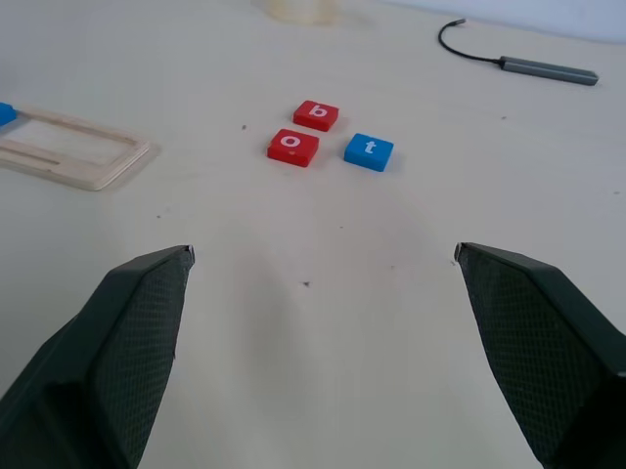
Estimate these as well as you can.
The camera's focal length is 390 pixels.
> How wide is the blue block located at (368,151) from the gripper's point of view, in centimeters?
3.1
